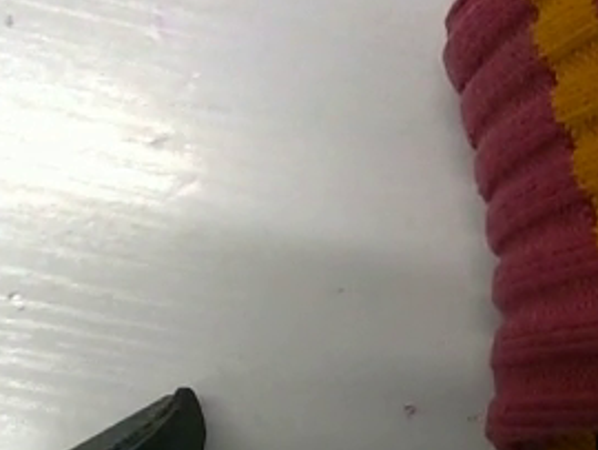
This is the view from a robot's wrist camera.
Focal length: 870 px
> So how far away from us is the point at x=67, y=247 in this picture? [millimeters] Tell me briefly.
Depth: 158 millimeters.
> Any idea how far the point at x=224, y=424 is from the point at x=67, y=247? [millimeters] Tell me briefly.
It's about 41 millimeters.
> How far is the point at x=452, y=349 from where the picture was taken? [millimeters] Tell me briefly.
Somewhere near 160 millimeters.
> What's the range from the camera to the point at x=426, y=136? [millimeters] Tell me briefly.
That's 164 millimeters.
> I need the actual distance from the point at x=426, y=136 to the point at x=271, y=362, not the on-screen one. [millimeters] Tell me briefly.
roughly 51 millimeters
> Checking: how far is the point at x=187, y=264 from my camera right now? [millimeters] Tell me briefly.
159 millimeters from the camera.
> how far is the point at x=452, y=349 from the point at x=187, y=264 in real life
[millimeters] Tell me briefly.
Around 51 millimeters, point to point.
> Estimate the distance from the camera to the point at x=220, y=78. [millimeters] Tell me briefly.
Maybe 163 millimeters.
